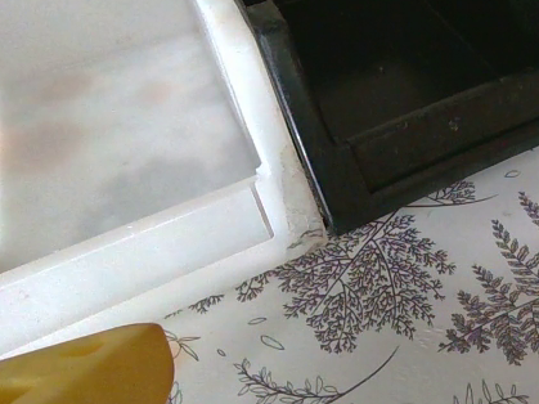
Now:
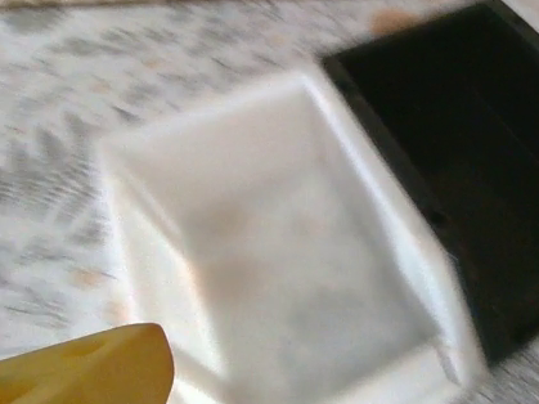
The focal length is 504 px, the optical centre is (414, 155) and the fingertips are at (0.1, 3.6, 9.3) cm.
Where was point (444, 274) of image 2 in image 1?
[249, 60]
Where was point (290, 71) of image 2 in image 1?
out of view
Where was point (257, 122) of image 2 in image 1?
out of view
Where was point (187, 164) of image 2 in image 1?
out of view
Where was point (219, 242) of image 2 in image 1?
[43, 108]
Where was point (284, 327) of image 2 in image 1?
[95, 196]
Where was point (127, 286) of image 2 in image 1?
out of view
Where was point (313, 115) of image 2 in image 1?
out of view
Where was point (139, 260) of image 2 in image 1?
out of view
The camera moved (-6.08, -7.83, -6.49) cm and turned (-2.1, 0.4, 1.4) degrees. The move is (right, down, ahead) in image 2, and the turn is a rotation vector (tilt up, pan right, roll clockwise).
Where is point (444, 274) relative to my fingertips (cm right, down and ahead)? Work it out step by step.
Match in image 1: (249, 60)
Lens distortion: small
Corrected for the turn = (249, 60) rotated by (2.1, -0.4, -1.4) degrees = (241, 45)
Shift in y = 45 - 274 = -229 px
Pixels from centre = 45 - 155 = -110 px
Depth = (focal length × move down - pixels from centre × move ahead) / shift = (504 × (-7.83) - (-110) × (-6.49)) / (-229) = (-3946.32 - 713.9) / (-229) = -4660.22 / (-229) = 20.4 cm
Right of the camera = (x - centre x) × depth / focal length = (444 - 414) × 20.4 / 504 = 1.2 cm
Down from the camera = (y - centre y) × depth / focal length = (274 - 155) × 20.4 / 504 = 4.8 cm
From the fingertips = (right, down, depth) - fingertips = (1.2, 4.8, 20.4) - (0.1, 3.6, 9.3) = (1.1, 1.2, 11.1) cm
Would closing now pinch that exact spot? no
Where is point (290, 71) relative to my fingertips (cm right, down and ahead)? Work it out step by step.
Match in image 1: out of view, so can't triangulate
Estimated depth ≈ 27.4 cm
Right of the camera = (x - centre x) × depth / focal length = (290 - 414) × 27.4 / 504 = -6.7 cm
Down from the camera = (y - centre y) × depth / focal length = (71 - 155) × 27.4 / 504 = -4.6 cm
From the fingertips = (right, down, depth) - fingertips = (-6.7, -4.6, 27.4) - (0.1, 3.6, 9.3) = (-6.8, -8.2, 18.1) cm
Would closing now pinch that exact spot? no
